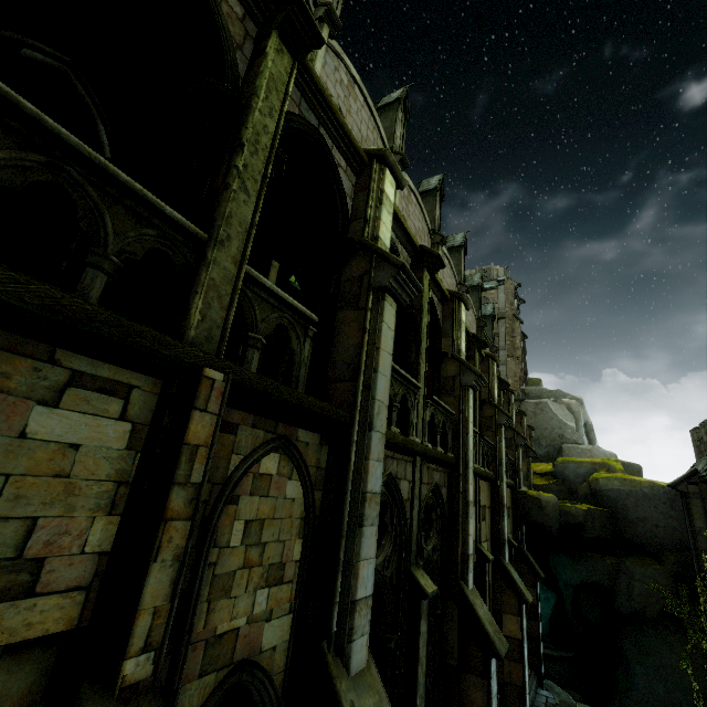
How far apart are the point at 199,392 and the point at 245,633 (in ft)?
8.76

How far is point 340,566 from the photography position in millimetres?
4652

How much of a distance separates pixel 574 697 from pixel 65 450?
27469 millimetres

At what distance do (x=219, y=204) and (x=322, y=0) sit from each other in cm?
1308

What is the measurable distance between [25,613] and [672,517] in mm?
27490

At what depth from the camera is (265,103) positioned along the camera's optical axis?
4582 mm

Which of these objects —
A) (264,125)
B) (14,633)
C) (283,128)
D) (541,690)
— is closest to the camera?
(14,633)

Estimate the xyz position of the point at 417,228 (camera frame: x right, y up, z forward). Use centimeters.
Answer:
(344, 679, 1914)

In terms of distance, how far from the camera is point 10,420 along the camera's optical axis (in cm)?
228

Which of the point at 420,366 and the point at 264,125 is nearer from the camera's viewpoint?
the point at 264,125

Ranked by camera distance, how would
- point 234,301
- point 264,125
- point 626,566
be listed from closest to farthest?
1. point 234,301
2. point 264,125
3. point 626,566

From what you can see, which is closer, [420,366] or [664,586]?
[420,366]

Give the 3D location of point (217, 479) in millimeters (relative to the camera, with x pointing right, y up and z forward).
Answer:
(-1386, -1285, 3592)

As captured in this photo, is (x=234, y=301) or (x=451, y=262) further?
(x=451, y=262)

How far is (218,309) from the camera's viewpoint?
3.68 m

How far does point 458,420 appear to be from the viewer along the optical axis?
10492mm

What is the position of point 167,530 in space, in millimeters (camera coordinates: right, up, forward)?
(-1505, -1433, 2857)

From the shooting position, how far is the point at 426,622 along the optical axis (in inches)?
277

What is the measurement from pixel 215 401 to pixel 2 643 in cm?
197

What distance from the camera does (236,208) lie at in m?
4.02

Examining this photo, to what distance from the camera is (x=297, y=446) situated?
181 inches

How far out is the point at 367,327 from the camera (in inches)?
230

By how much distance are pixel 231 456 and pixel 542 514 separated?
20.3 meters
